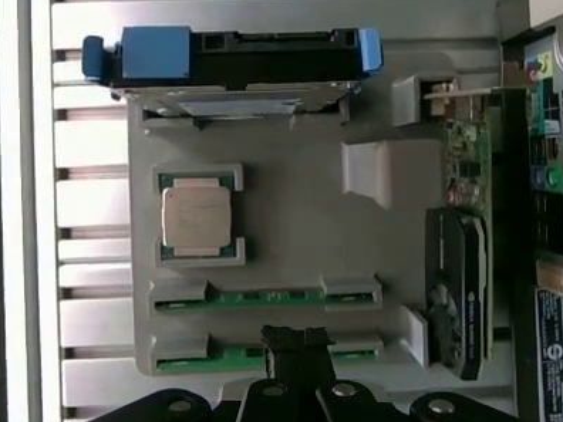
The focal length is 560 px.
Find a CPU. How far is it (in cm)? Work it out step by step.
Location: (201, 215)
Endpoints: (196, 178), (196, 256)
Span in the image = 256 - 178 = 78 px
True span: about 5.0 cm
Depth = focal length * true span / span in the image = 560 * 5.0 / 78 = 35.9 cm
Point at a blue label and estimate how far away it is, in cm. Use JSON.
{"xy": [157, 53], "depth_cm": 21.9}
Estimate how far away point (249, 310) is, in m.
0.368
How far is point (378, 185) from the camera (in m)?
0.238
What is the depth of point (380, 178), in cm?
23.7
